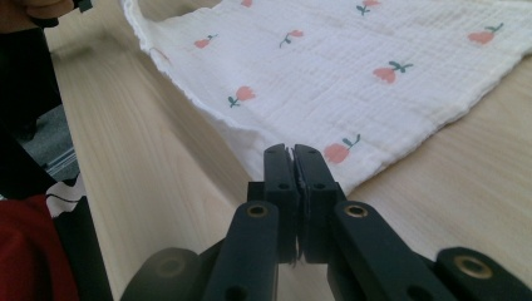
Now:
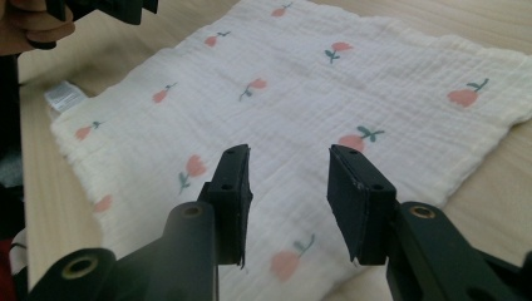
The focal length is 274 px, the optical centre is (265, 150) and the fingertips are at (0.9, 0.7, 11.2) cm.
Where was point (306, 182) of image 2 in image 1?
[348, 100]
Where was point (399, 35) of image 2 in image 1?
out of view
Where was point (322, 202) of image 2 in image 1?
[364, 113]
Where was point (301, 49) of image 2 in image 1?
[334, 6]
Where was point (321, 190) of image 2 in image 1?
[362, 105]
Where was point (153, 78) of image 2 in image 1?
[194, 29]
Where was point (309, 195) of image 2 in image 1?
[351, 108]
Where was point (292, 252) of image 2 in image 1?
[342, 145]
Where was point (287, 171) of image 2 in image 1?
[330, 94]
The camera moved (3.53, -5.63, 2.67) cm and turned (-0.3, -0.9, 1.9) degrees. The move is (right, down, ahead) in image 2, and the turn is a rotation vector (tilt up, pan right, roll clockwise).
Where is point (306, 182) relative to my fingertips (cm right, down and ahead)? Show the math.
Same point in image 1: (348, 100)
Lens distortion: small
Without the rotation = (348, 100) rotated by (0.3, 0.9, -1.9) degrees = (351, 95)
Parallax in y = 95 - 182 = -87 px
Pixels from centre = 95 - 150 = -55 px
Depth = (focal length * move down - pixels from centre * move ahead) / parallax = (274 * (-5.63) - (-55) * 2.67) / (-87) = (-1542.62 - (-146.85)) / (-87) = -1395.77 / (-87) = 16.0 cm
Right of the camera = (x - centre x) * depth / focal length = (306 - 265) * 16.0 / 274 = 2.4 cm
Down from the camera = (y - centre y) * depth / focal length = (182 - 150) * 16.0 / 274 = 1.9 cm
From the fingertips = (right, down, depth) - fingertips = (2.4, 1.9, 16.0) - (0.9, 0.7, 11.2) = (1.5, 1.2, 4.8) cm
Would the fingertips close on that exact spot? no
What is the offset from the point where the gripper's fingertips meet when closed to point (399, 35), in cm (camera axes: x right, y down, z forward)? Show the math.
Same point in image 1: out of view, so can't triangulate
Estimated depth: about 21.6 cm
Right of the camera = (x - centre x) * depth / focal length = (399 - 265) * 21.6 / 274 = 10.6 cm
Down from the camera = (y - centre y) * depth / focal length = (35 - 150) * 21.6 / 274 = -9.1 cm
From the fingertips = (right, down, depth) - fingertips = (10.6, -9.1, 21.6) - (0.9, 0.7, 11.2) = (9.7, -9.8, 10.4) cm
Would the fingertips close on that exact spot? no
